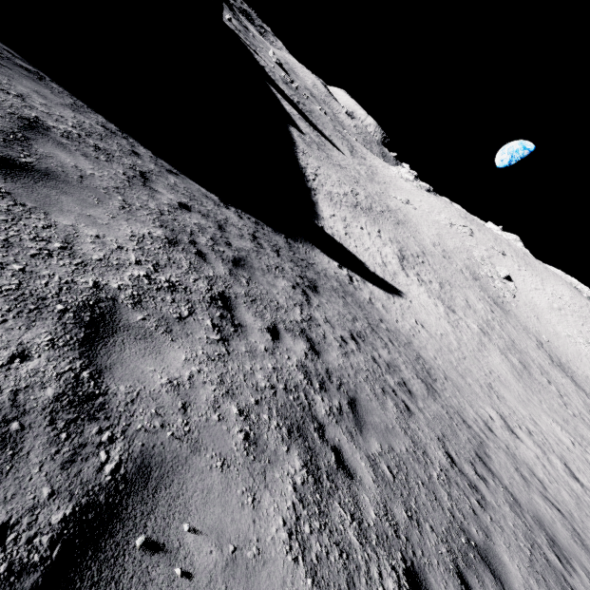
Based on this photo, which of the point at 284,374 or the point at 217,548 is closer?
the point at 217,548

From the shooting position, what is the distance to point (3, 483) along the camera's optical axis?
60.8 inches

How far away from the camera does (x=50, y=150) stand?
4.61m

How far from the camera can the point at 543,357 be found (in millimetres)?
32922

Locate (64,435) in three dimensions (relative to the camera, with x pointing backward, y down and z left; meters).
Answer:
(-1.89, 0.88, 1.45)

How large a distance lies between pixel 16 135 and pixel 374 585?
676 cm

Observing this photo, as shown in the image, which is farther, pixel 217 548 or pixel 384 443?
pixel 384 443

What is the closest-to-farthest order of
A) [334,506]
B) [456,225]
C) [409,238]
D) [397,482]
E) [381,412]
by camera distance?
[334,506]
[397,482]
[381,412]
[409,238]
[456,225]

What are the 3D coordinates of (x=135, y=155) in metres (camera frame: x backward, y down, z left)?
(-7.63, -3.49, 3.98)

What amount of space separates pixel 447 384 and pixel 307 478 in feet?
37.9

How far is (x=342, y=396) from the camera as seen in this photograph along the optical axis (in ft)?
17.2

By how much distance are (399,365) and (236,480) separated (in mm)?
8628

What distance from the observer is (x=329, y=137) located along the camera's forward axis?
63.3 meters

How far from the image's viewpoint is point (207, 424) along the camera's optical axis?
8.96ft

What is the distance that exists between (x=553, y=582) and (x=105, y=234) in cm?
887

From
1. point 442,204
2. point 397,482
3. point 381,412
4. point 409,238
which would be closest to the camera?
point 397,482

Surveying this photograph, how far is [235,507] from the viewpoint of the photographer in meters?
2.30

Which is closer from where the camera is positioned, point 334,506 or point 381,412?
point 334,506

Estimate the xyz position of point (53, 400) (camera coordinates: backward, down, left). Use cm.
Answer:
(-201, 70, 160)

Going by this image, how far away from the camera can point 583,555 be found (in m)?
6.94

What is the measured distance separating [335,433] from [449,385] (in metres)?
10.7

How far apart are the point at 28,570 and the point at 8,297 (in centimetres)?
187

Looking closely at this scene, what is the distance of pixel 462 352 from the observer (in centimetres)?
1977
